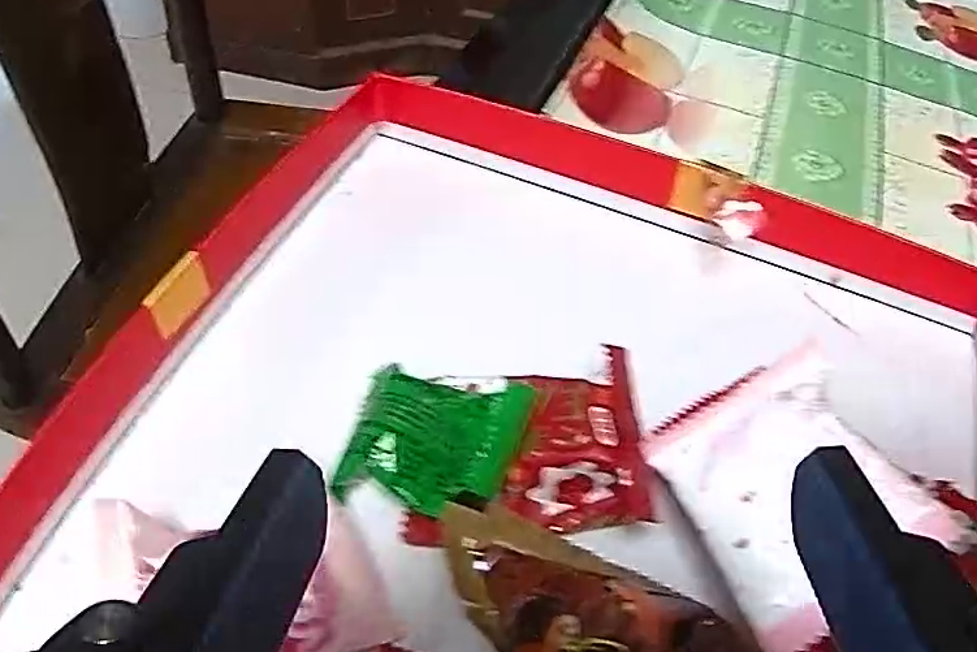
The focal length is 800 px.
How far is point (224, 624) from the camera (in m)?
0.077
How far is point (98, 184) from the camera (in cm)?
56.2
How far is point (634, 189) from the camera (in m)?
0.297
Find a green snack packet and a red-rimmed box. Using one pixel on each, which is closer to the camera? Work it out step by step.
Green snack packet: pixel (433, 443), depth ≈ 20.1 cm
Red-rimmed box: pixel (440, 232), depth ≈ 28.7 cm
Compare the depths: 20.1 < 28.7
Closer: green snack packet
